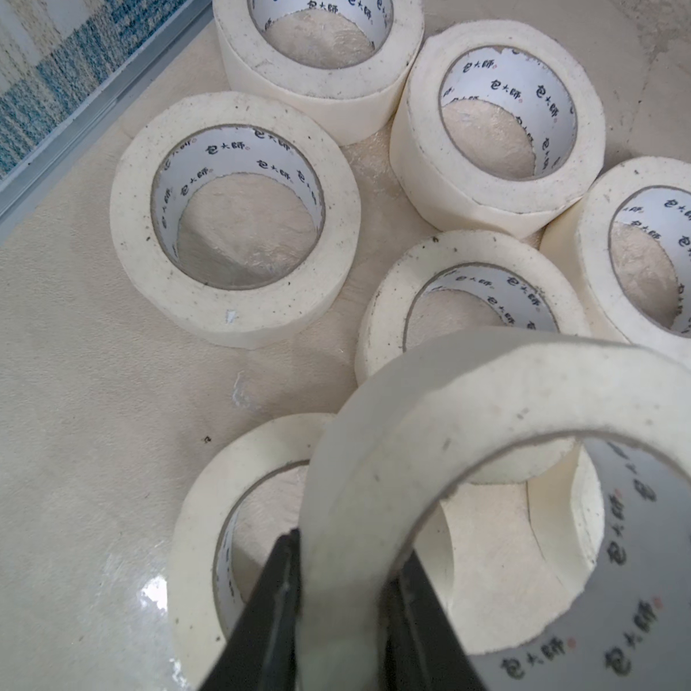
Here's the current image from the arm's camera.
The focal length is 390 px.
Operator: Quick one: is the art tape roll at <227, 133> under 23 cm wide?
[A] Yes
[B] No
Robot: A
